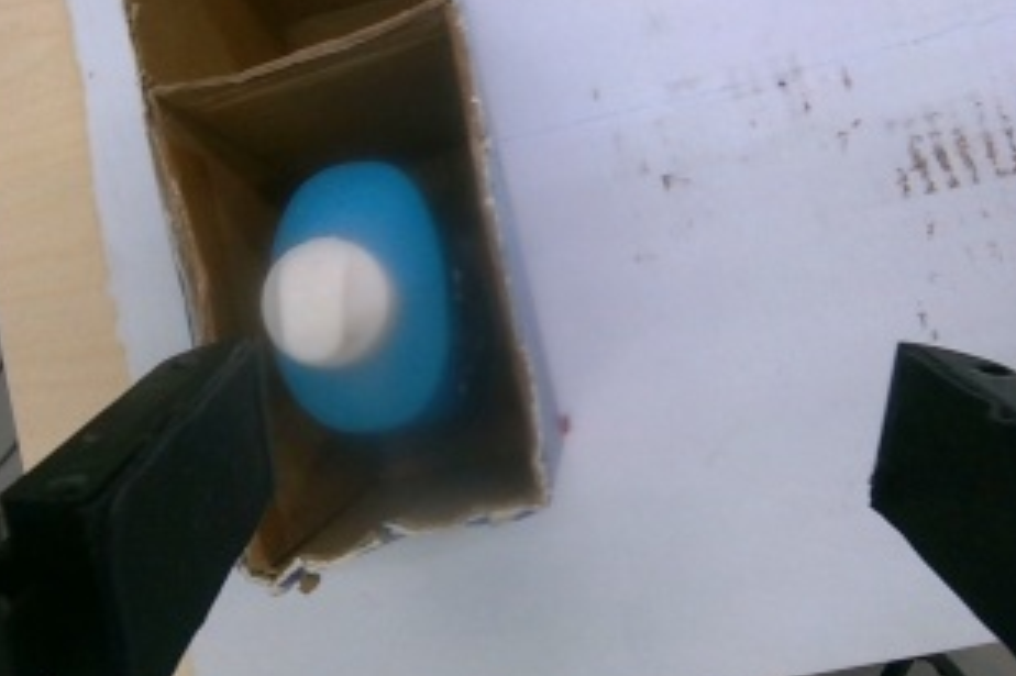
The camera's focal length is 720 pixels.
true length of the blue bottle (millimetres) = 84
greater camera distance (the box seen at (295, 24), the blue bottle) = box
3D dist the blue bottle seen at (361, 295) to the box seen at (295, 24) (millimetres) = 257
